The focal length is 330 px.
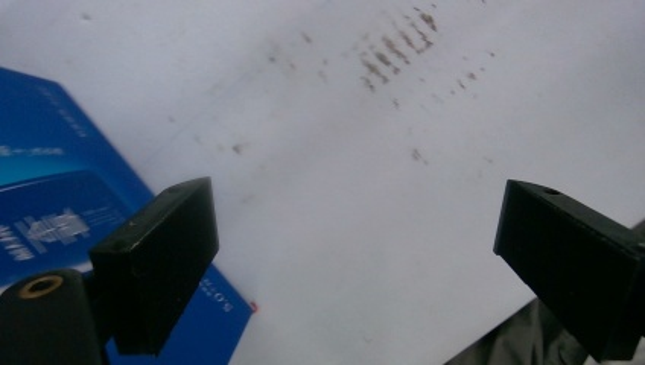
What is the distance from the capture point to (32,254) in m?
0.150

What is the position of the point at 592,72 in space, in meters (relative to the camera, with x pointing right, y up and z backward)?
(0.213, 0.088, -0.259)

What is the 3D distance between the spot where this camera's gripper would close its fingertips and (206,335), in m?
0.161

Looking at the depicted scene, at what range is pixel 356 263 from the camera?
0.915ft

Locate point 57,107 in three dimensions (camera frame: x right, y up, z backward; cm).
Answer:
(-19.4, 5.5, -23.8)

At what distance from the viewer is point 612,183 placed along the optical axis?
27.1 cm

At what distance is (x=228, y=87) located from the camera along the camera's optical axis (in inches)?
10.31

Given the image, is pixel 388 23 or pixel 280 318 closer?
pixel 388 23

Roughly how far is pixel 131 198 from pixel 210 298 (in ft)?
0.309

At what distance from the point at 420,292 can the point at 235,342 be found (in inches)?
6.11

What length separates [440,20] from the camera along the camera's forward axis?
25.5cm

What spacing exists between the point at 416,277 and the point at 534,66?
0.640 feet

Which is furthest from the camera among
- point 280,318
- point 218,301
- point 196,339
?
point 280,318

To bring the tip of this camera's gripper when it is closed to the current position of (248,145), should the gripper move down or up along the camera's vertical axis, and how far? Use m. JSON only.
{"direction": "up", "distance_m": 0.038}

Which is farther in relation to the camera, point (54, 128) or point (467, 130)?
point (467, 130)

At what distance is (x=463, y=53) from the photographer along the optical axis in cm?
25.8

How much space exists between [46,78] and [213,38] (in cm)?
13.9

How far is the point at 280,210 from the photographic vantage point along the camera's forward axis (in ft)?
0.897

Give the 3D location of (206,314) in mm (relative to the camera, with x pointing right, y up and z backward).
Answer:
(-81, -91, -228)

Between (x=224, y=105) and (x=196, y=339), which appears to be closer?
(x=196, y=339)

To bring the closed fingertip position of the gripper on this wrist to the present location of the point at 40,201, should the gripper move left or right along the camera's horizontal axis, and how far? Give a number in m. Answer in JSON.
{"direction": "left", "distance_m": 0.158}

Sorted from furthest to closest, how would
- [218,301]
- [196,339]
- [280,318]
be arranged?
[280,318] > [218,301] > [196,339]

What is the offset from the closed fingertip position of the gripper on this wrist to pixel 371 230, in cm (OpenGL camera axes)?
(3.1, -3.2, -16.2)

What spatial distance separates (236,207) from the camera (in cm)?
27.3

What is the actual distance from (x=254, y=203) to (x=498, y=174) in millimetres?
201

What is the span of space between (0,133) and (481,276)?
34.5 centimetres

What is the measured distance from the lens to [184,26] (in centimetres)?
25.6
